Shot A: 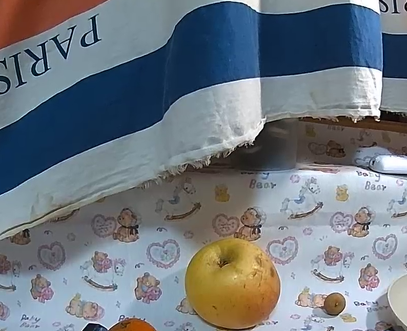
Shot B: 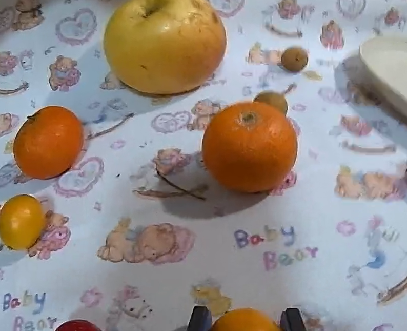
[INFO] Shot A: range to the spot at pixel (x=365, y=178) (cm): 32.0
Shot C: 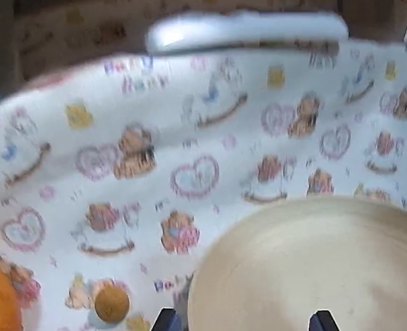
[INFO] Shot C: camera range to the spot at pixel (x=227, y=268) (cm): 19.3
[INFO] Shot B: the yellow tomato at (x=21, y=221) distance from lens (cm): 14.6
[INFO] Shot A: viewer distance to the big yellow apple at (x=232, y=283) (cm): 25.1
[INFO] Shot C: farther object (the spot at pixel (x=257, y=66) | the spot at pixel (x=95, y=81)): spot at pixel (x=257, y=66)
